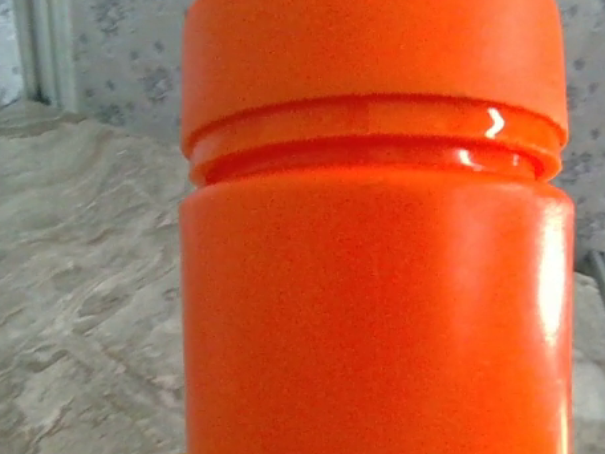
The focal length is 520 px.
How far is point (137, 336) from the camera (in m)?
0.39
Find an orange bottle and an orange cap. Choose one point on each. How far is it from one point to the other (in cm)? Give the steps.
Orange bottle: at (378, 228), depth ~ 4.9 cm
Orange cap: at (287, 40), depth ~ 5.0 cm
Gap in the image plane ~ 2.0 cm
Depth gap = 5.0 - 4.9 = 0.1 cm
Total distance = sqrt(gap in the image plane**2 + depth gap**2) = sqrt(2.0**2 + 0.1**2) = 2.0 cm
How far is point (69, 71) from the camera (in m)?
0.63
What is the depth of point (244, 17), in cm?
5.2
